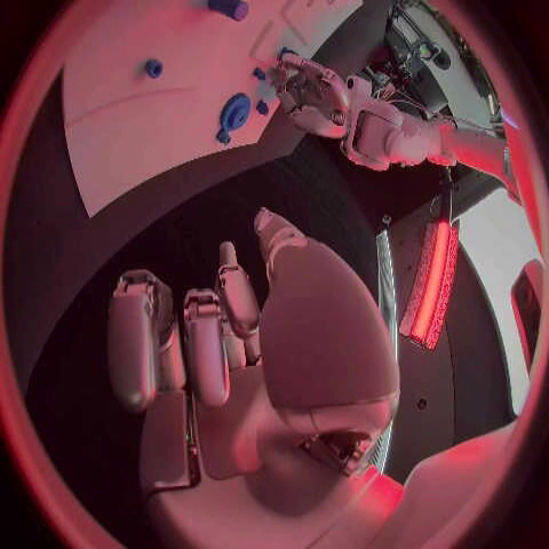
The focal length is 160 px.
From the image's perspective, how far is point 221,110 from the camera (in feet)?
0.605

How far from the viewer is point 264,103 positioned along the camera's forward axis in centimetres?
23.5

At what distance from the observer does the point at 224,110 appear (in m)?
0.185

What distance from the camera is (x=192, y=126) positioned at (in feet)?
0.552

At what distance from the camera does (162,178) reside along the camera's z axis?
203mm

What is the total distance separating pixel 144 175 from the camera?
0.519ft

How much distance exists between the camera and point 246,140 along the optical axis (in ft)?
1.044

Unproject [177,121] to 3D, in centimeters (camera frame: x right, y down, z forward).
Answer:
(-11.9, -15.8, 14.1)

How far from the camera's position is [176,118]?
0.444 ft

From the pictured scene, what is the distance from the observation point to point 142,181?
0.529 feet

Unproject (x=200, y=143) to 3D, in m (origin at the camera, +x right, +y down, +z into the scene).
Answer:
(-0.118, -0.177, 0.211)
